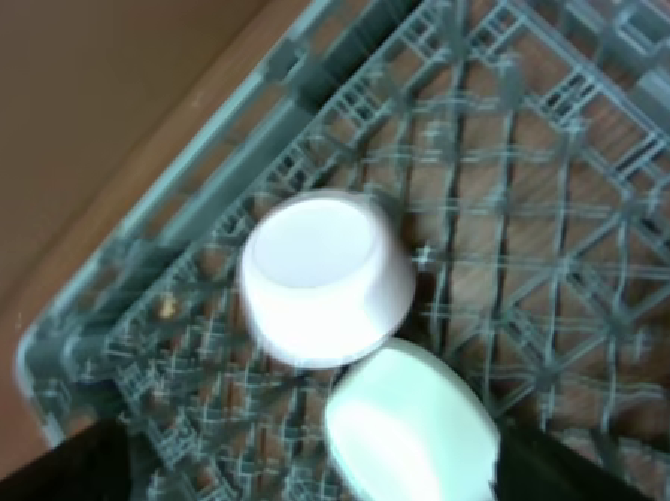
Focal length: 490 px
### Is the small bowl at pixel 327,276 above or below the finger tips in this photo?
The small bowl at pixel 327,276 appears above the finger tips in the photo.

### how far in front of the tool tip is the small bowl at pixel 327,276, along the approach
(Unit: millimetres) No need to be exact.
191 mm ahead.

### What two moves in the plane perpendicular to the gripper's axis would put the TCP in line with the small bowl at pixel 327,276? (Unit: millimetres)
It's 8 mm right and 56 mm down in the gripper's frame.

